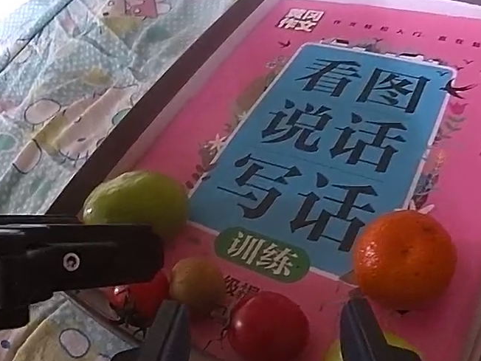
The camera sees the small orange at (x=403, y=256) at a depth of 7 inches.
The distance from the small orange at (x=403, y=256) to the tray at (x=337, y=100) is 5 inches.
